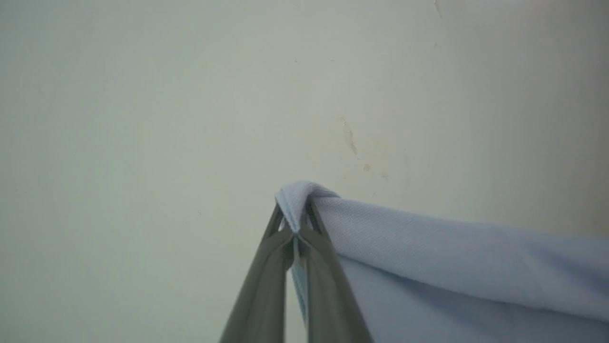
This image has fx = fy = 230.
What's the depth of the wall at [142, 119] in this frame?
467 millimeters.

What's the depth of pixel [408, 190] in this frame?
521 millimeters.

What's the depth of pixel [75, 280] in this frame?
440 millimeters.

